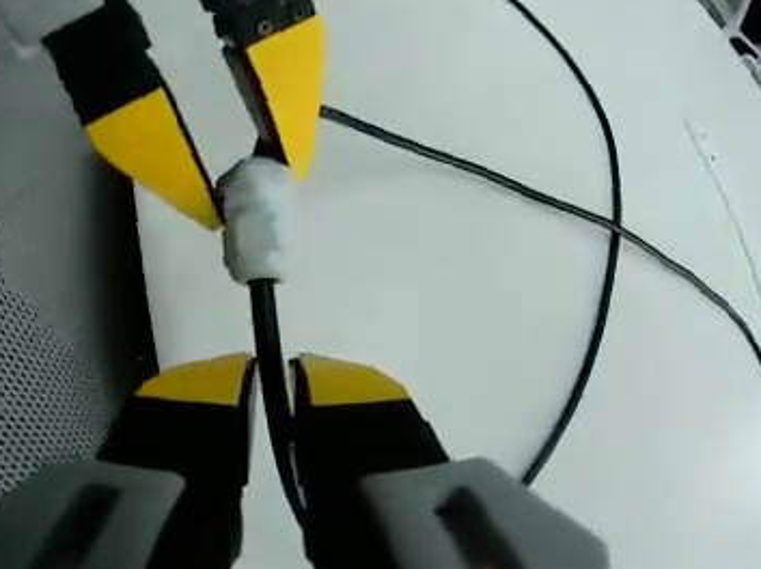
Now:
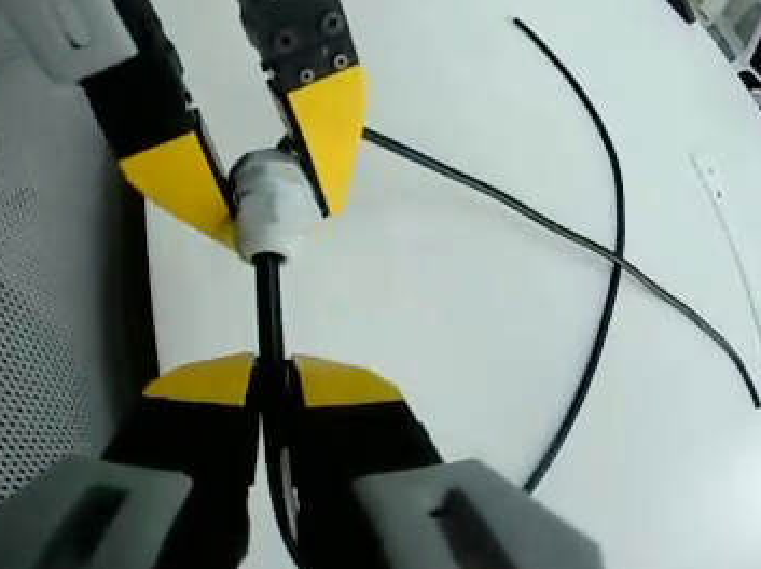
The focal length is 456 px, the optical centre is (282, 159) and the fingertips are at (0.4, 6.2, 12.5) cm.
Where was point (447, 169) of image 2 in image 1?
[437, 153]
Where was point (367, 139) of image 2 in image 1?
[352, 126]
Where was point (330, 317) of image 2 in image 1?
[325, 306]
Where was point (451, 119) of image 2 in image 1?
[439, 94]
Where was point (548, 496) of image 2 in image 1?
[556, 479]
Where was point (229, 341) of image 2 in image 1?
[223, 334]
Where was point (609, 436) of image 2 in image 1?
[615, 413]
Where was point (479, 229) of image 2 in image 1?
[473, 207]
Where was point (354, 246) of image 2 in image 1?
[346, 232]
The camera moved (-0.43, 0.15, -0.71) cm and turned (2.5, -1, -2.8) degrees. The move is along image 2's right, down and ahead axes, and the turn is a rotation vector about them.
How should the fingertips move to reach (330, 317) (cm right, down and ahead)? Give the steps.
Same point in image 1: (325, 306)
Lens distortion: too large to triangulate
Depth ≈ 22.0 cm
Right of the camera ≈ 2.4 cm
Down from the camera ≈ 8.0 cm
Offset = (right, down, depth) - fingertips = (2.4, 8.0, 22.0) - (0.4, 6.2, 12.5) = (2.0, 1.8, 9.5) cm
Is that point where the fingertips would close? no
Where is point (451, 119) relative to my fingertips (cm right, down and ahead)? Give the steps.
Same point in image 1: (439, 94)
Lens distortion: small
Corrected for the turn = (439, 94) rotated by (-2.5, 1, 2.8) degrees = (450, 122)
Disparity in y = 122 - 119 = 3 px, too small to triangulate
Depth ≈ 31.8 cm
Right of the camera ≈ 12.4 cm
Down from the camera ≈ -2.9 cm
Offset = (right, down, depth) - fingertips = (12.4, -2.9, 31.8) - (0.4, 6.2, 12.5) = (12.0, -9.1, 19.3) cm
Is that point where the fingertips would close? no
